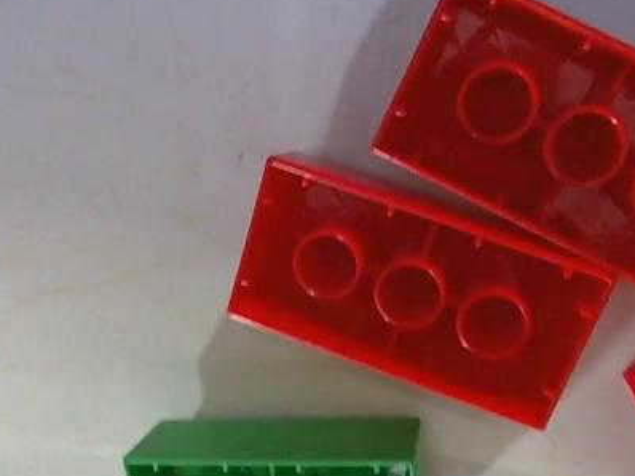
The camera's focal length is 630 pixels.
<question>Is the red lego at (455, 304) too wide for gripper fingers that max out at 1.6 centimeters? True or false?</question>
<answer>true</answer>
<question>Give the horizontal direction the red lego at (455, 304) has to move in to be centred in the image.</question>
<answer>left</answer>
